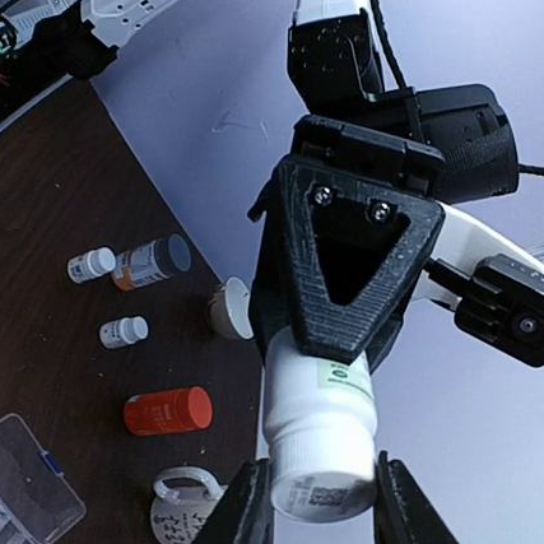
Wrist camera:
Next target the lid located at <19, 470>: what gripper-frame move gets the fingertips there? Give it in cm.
27.0 cm to the left, 21.5 cm down, 12.2 cm forward
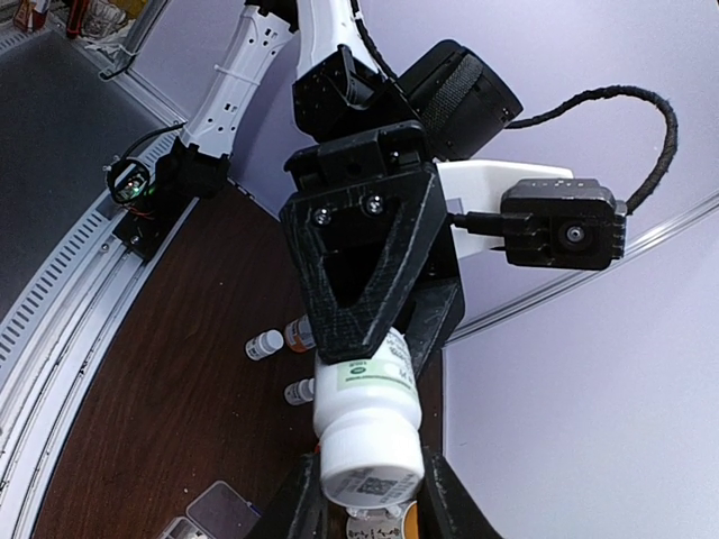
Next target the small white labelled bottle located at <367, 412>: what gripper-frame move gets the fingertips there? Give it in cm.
0.1 cm to the left, 2.0 cm up, 0.3 cm forward
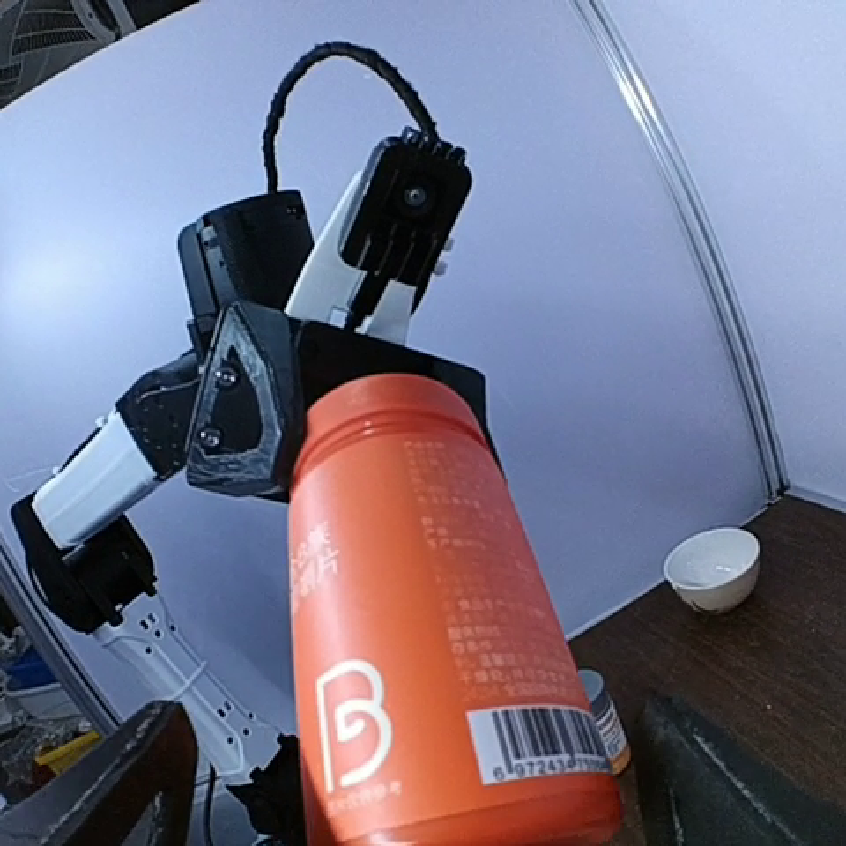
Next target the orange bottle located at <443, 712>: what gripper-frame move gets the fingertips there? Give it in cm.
0.4 cm to the right, 1.8 cm up, 0.8 cm back
